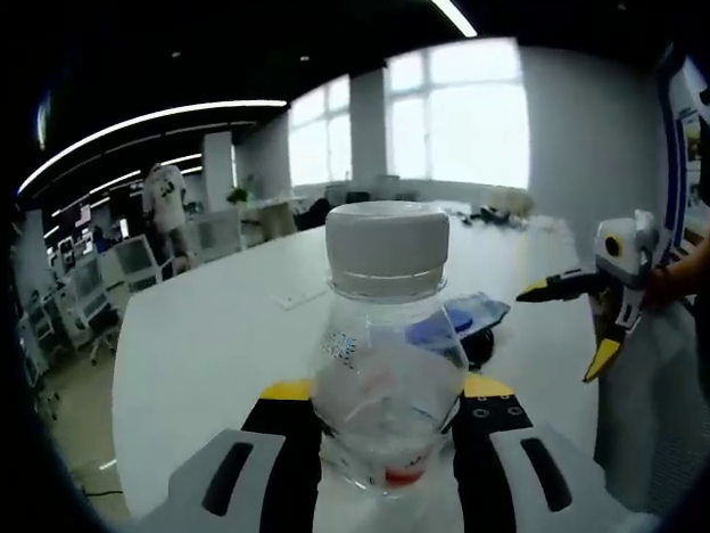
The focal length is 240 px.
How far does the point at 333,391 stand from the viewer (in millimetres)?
74

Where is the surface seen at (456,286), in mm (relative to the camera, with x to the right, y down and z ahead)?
(235, 45, 526)

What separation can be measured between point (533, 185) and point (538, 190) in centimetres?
7.7

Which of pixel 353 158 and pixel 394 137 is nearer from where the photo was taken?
pixel 394 137

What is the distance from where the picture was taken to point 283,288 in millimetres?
592

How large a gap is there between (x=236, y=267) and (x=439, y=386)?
33.36 inches

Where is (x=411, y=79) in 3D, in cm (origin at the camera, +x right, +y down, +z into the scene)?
(60.7, -228.6, 223.5)

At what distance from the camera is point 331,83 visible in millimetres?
3051

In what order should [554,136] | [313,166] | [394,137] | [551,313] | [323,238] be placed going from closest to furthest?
[551,313]
[323,238]
[554,136]
[394,137]
[313,166]

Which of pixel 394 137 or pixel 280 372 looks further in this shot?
pixel 394 137

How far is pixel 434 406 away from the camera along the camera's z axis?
0.218 feet

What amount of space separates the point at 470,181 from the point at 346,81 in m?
2.415

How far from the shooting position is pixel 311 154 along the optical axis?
12.712ft

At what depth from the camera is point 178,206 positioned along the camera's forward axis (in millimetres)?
1874

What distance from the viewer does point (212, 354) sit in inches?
14.26

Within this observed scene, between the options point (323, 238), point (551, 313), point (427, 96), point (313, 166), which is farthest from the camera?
point (313, 166)

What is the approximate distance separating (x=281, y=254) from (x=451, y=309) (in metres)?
0.651

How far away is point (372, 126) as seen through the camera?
2837 mm

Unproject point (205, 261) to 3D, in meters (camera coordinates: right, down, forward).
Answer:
(-1.297, -0.055, 1.803)

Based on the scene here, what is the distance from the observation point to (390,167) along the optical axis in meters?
2.879

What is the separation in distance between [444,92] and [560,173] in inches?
59.24

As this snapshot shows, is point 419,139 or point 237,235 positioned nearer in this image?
point 237,235

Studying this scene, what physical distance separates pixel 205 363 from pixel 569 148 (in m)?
2.675
